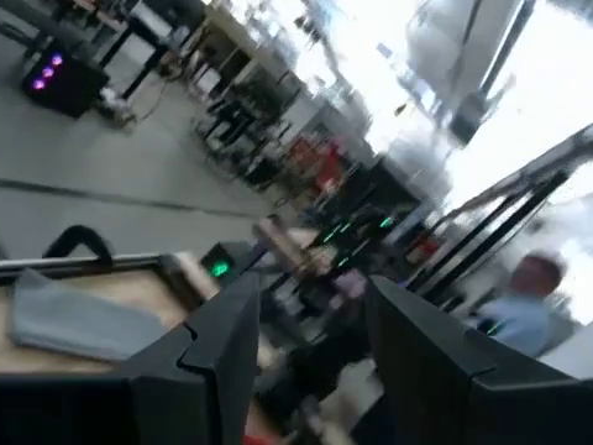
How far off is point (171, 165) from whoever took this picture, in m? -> 4.51
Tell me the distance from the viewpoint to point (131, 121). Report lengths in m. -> 4.43
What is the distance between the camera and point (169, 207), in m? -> 3.56
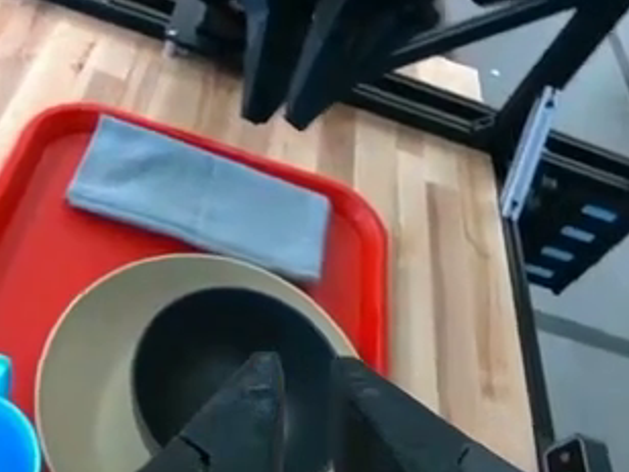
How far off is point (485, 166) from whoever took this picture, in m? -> 0.85
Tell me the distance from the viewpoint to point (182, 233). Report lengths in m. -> 0.59
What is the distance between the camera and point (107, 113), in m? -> 0.64
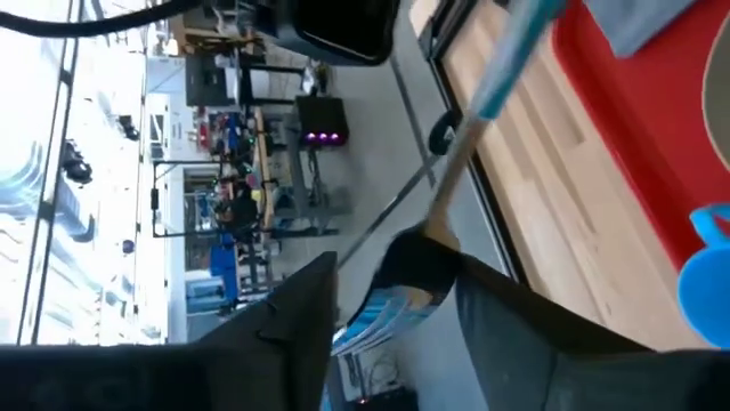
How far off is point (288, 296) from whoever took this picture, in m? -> 0.08
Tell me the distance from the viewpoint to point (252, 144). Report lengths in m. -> 3.94
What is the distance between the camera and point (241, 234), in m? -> 3.87
